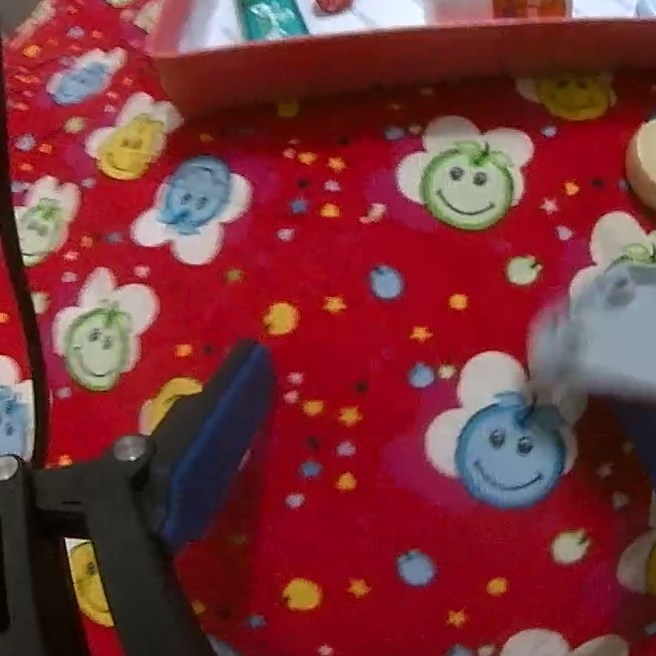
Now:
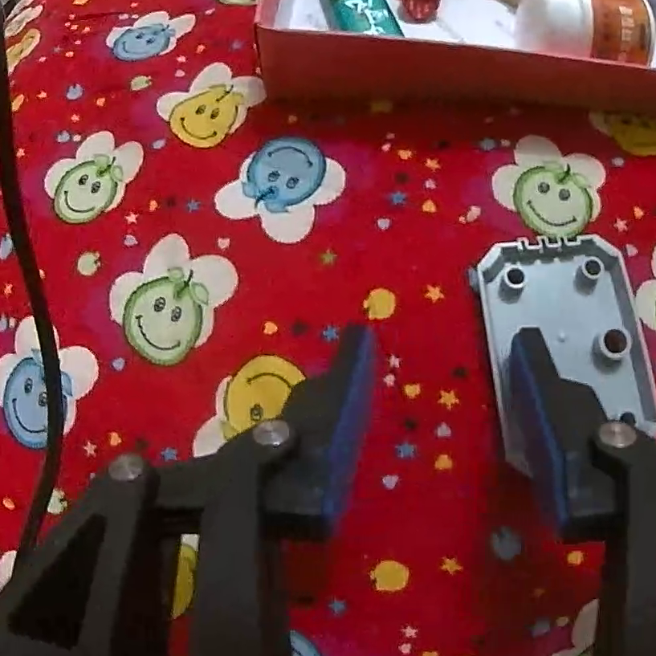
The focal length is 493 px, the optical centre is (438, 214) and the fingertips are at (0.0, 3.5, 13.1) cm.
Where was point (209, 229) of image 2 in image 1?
[131, 259]
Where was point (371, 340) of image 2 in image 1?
[260, 358]
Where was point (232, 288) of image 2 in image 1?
[151, 314]
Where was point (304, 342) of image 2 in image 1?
[212, 361]
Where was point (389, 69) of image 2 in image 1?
[285, 71]
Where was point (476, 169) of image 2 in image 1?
[381, 162]
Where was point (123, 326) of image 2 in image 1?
[65, 358]
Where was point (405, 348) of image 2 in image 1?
[306, 364]
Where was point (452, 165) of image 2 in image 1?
[356, 162]
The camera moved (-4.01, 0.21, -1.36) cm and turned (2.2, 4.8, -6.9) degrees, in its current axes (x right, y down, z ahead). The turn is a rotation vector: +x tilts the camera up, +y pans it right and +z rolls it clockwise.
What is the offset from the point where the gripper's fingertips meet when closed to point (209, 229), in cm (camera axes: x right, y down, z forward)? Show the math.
Same point in image 1: (131, 259)
Lens distortion: too large to triangulate
Estimated depth ≈ 13.9 cm
Right of the camera ≈ -7.0 cm
Down from the camera ≈ 0.5 cm
From the fingertips = (right, down, depth) − fingertips = (-7.0, 0.5, 13.9) − (0.0, 3.5, 13.1) = (-7.0, -3.0, 0.8) cm
Between the fingers? no
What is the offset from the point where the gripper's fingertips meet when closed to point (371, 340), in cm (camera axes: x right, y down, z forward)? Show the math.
Same point in image 1: (260, 358)
Lens distortion: too large to triangulate
Estimated depth ≈ 11.3 cm
Right of the camera = (x − centre x) × depth / focal length = (371 − 438) × 11.3 / 493 = -1.5 cm
Down from the camera = (y − centre y) × depth / focal length = (340 − 214) × 11.3 / 493 = 2.9 cm
From the fingertips = (right, down, depth) − fingertips = (-1.5, 2.9, 11.3) − (0.0, 3.5, 13.1) = (-1.5, -0.6, -1.8) cm
Between the fingers? yes
